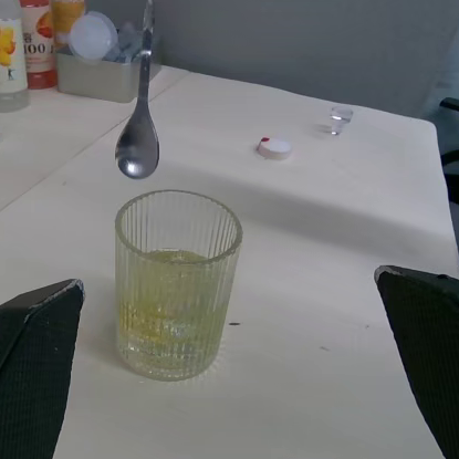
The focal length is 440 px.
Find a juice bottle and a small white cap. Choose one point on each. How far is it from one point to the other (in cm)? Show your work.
Juice bottle: at (33, 23), depth: about 55.7 cm
Small white cap: at (272, 148), depth: about 50.7 cm
Offset in the image plane: about 34.5 cm
Depth offset = 55.7 - 50.7 = 5.0 cm
Total distance = sqrt(offset in the image plane^2 + depth offset^2) = sqrt(34.5^2 + 5.0^2) = 34.9 cm
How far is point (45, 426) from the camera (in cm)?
7.7
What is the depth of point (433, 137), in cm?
59.7
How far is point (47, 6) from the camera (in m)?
0.565
